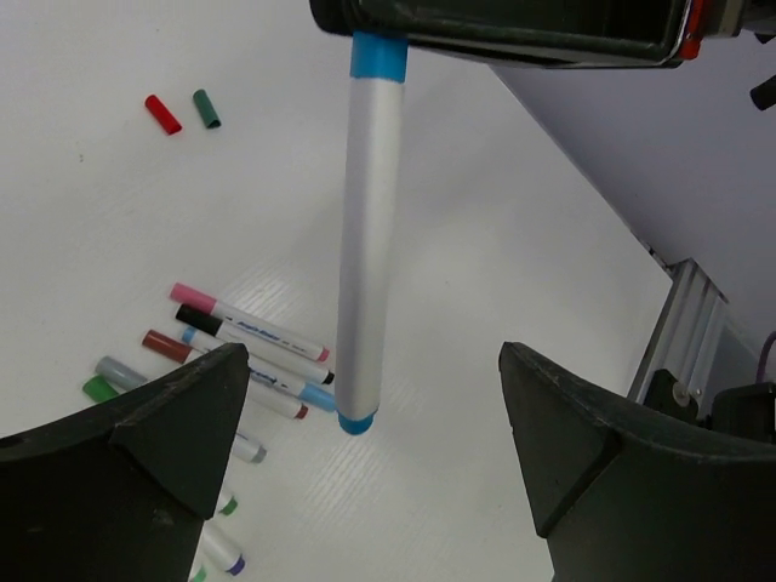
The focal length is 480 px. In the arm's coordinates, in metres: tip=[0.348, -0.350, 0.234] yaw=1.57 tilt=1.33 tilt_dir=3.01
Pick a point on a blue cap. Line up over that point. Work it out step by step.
Blue cap: pixel (313, 394)
Where the gripper would land: (245, 434)
Gap right in the picture ≈ 0.045 m
Gap up in the picture ≈ 0.031 m
Picture right, in the arm's axes = (cos(yaw), sin(yaw)) = (cos(1.57), sin(1.57)) = (0.001, 1.000)
Picture up, in the arm's axes = (-sin(yaw), cos(yaw)) = (-1.000, 0.001)
Move = gap right * picture right + gap up * picture up = 0.045 * (0.001, 1.000) + 0.031 * (-1.000, 0.001) = (-0.031, 0.045) m
Goal = tip + move = (0.348, -0.350) + (-0.031, 0.045) = (0.317, -0.305) m
Length of the move = sqrt((-0.031)^2 + 0.045^2) = 0.055 m
Lined up already (within 0.02 m)? 0.055 >= 0.02, so no
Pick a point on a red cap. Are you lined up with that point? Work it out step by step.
Red cap: pixel (154, 340)
Where the gripper would land: (245, 434)
Gap right in the picture ≈ -0.067 m
Gap up in the picture ≈ 0.057 m
Picture right, in the arm's axes = (cos(yaw), sin(yaw)) = (cos(1.57), sin(1.57)) = (0.001, 1.000)
Picture up, in the arm's axes = (-sin(yaw), cos(yaw)) = (-1.000, 0.001)
Move = gap right * picture right + gap up * picture up = -0.067 * (0.001, 1.000) + 0.057 * (-1.000, 0.001) = (-0.057, -0.067) m
Goal = tip + move = (0.348, -0.350) + (-0.057, -0.067) = (0.291, -0.417) m
Length of the move = sqrt((-0.057)^2 + (-0.067)^2) = 0.088 m
Lined up (within 0.02 m)? 0.088 >= 0.02, so no
